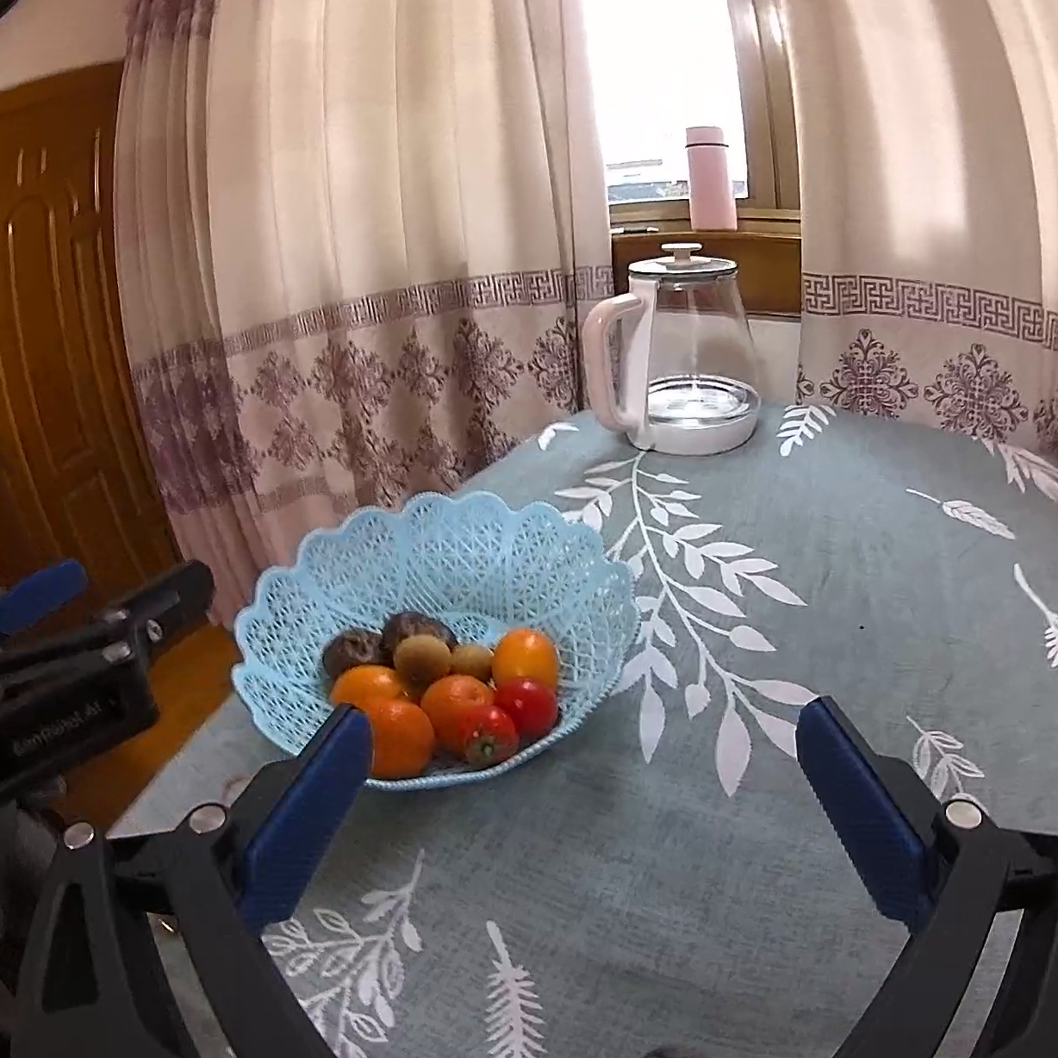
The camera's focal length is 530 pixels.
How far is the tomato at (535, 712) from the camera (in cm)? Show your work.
Actual span ≈ 3.0 cm
Edge pixels: (509, 679), (550, 730)
Span in pixels = √((550 − 509)² + (730 − 679)²) = 65 px
Distance = focal length × actual span / span in pixels = 530 × 3.0 / 65 = 24.5 cm
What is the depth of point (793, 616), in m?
0.314
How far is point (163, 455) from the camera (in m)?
1.151
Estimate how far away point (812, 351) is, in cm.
58.3
